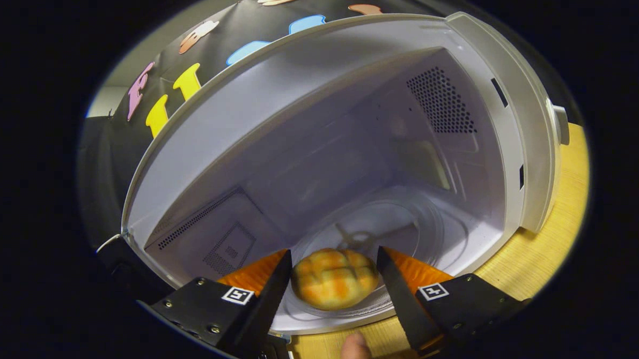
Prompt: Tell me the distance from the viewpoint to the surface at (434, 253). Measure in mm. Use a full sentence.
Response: The surface at (434, 253) has a depth from the camera of 120 mm.

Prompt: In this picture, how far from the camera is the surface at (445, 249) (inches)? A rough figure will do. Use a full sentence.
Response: The z-distance from the camera to the surface at (445, 249) is 5 in.

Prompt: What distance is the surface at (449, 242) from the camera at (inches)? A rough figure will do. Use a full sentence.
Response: In camera coordinates, the surface at (449, 242) has a depth of 5 in.

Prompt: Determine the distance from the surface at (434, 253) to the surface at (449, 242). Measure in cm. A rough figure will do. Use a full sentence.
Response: A straight line from the surface at (434, 253) to the surface at (449, 242) would be 2 cm long.

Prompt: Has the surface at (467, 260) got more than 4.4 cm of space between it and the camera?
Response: Yes

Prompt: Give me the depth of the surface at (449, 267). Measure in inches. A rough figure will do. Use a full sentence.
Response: The camera sees the surface at (449, 267) at a depth of 4 in.

